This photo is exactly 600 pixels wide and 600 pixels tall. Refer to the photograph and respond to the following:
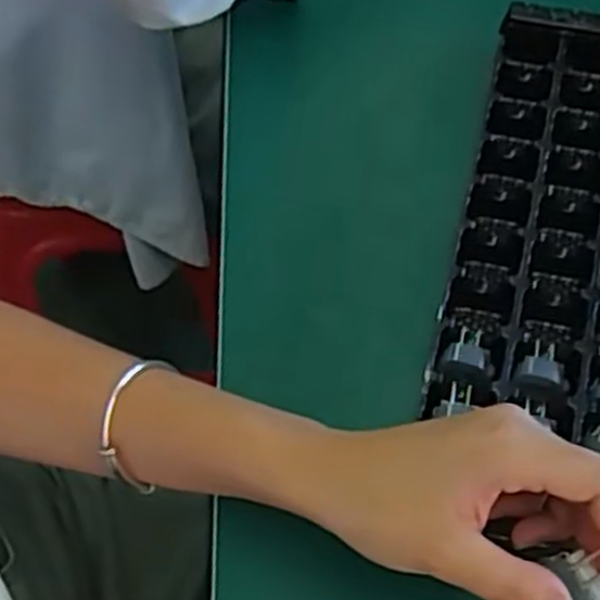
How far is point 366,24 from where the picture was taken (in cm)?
63.5

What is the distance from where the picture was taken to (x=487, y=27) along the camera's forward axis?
0.637 meters

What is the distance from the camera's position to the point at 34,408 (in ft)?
1.319

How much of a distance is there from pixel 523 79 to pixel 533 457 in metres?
0.311

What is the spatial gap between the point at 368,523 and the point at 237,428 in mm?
73

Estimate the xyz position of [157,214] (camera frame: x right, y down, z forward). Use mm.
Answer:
(-128, -75, 804)

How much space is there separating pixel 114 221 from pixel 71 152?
0.070 m

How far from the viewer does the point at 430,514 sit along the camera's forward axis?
1.065 ft

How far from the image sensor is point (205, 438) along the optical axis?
1.209 ft

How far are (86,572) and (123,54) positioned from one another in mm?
404

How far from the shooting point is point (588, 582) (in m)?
0.325

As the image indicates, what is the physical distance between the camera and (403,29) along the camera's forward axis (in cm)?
63.7

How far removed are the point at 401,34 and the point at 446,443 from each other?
39.0cm

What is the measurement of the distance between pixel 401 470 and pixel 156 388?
128 mm

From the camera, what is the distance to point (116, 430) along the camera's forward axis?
1.269 feet

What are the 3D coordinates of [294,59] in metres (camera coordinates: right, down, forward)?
(-0.003, -0.164, 0.617)

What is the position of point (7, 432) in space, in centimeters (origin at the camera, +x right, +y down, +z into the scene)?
(-13.8, 6.3, 41.0)

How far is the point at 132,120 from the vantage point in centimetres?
75.4
